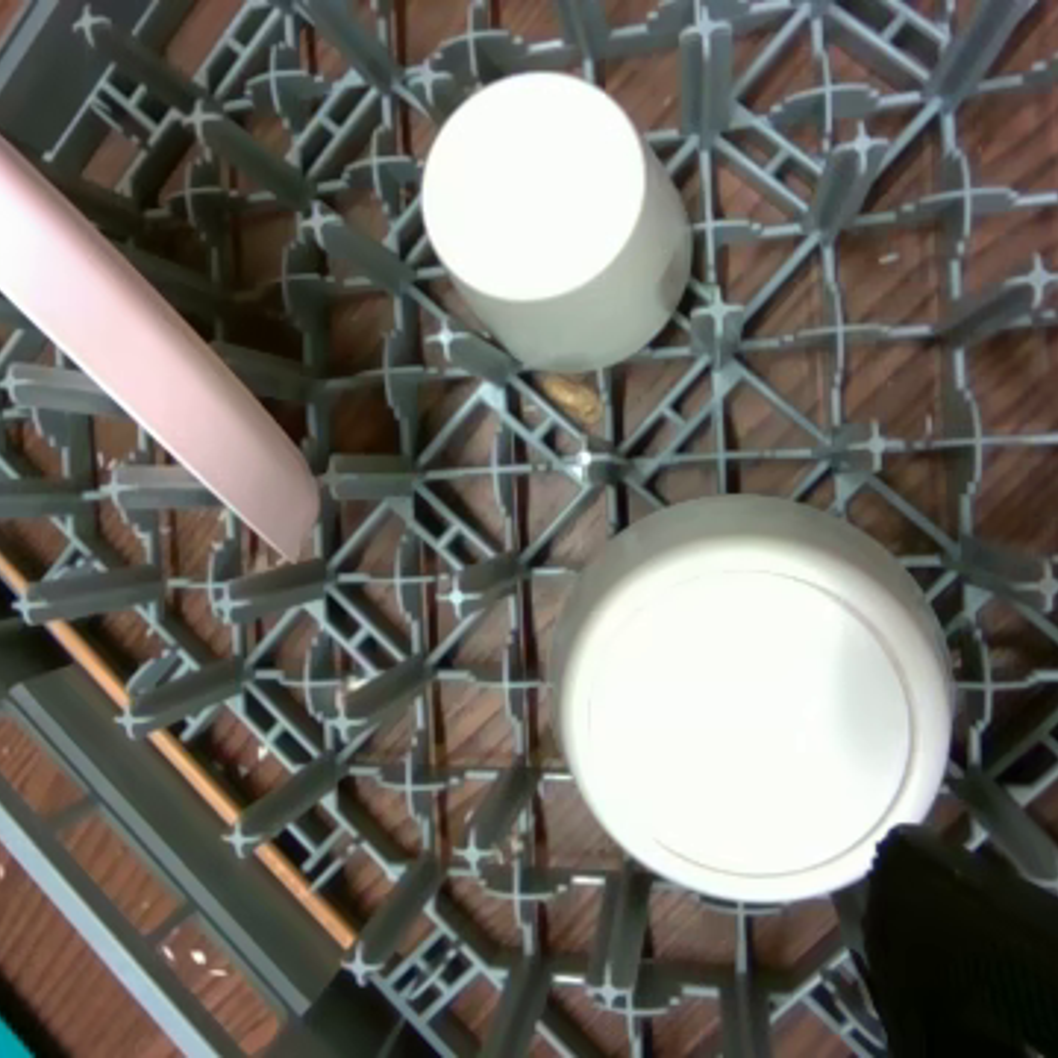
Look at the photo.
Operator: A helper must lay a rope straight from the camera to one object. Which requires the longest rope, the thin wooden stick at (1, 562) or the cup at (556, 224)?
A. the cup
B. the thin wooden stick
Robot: B.
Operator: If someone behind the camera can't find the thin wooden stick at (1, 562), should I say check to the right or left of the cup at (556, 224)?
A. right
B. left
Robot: B.
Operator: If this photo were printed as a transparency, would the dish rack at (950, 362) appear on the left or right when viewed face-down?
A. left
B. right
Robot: A.
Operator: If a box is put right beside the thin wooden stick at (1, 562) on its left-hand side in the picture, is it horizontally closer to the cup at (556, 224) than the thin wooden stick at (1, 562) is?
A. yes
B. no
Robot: B.
